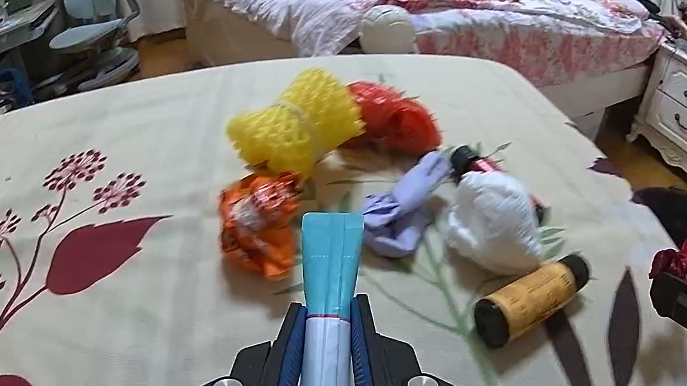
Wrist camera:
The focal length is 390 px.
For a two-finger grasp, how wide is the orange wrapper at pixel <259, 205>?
33 mm.
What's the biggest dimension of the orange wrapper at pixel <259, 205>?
48 mm.
